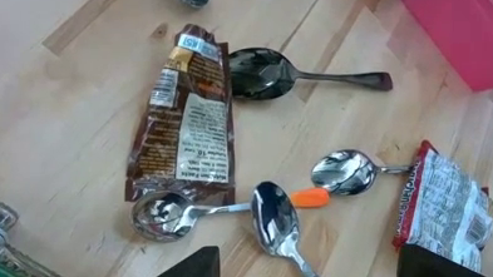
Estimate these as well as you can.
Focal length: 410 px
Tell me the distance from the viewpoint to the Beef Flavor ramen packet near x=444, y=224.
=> 38.4 centimeters
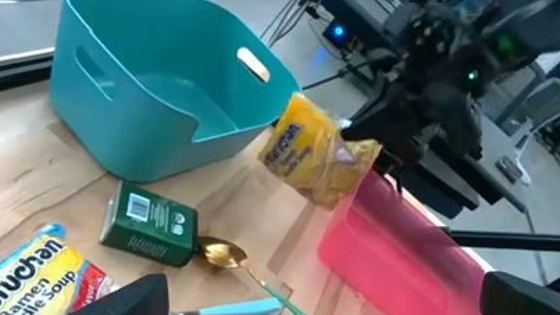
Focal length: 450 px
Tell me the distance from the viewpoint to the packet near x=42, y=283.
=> 30.2 centimeters
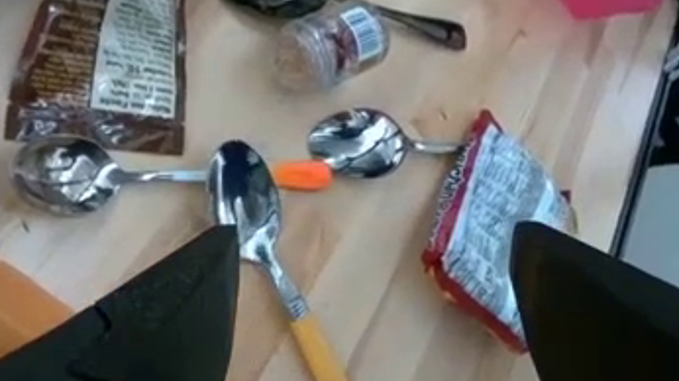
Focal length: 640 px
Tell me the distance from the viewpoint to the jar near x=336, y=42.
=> 33.3 centimeters
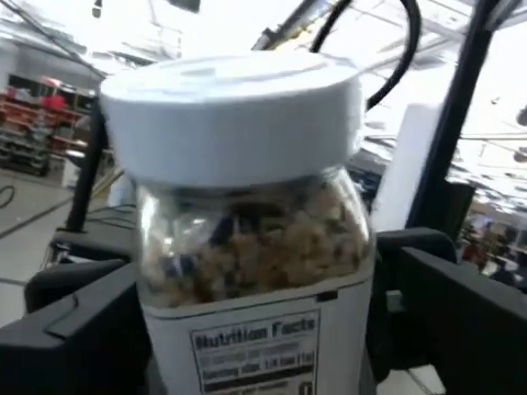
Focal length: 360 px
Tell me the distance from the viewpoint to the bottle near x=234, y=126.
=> 5.5 centimeters
